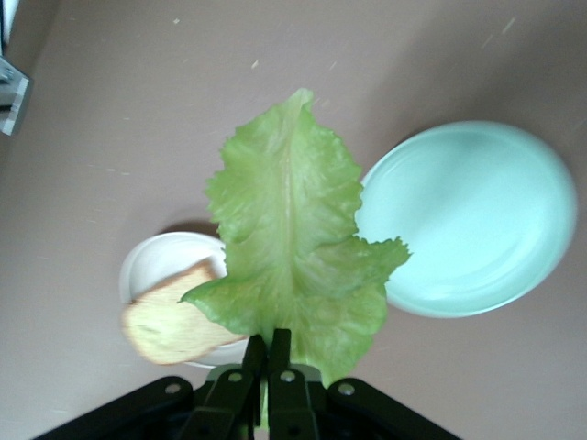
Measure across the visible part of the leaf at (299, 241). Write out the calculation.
Physical size ≈ 9.0 cm
Edge pixels: (250, 334), (348, 151)
Size in pixels = √((348 - 250)² + (334 - 151)²) = 208 px
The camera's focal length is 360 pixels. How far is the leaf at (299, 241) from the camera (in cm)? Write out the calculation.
Depth = focal length × physical size / size in pixels = 360 × 9.0 / 208 = 15.6 cm
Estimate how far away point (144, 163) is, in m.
0.415
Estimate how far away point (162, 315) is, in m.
0.452
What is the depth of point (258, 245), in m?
0.158
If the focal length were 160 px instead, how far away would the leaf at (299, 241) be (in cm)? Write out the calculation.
Depth = focal length × physical size / size in pixels = 160 × 9.0 / 208 = 6.9 cm
